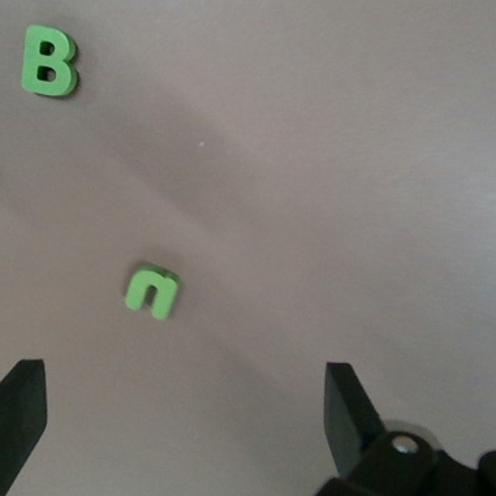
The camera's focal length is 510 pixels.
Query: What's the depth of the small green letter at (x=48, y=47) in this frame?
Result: It's 24.3cm away.
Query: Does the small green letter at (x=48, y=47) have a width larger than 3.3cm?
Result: No
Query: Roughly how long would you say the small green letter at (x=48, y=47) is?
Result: 3.1cm or so.
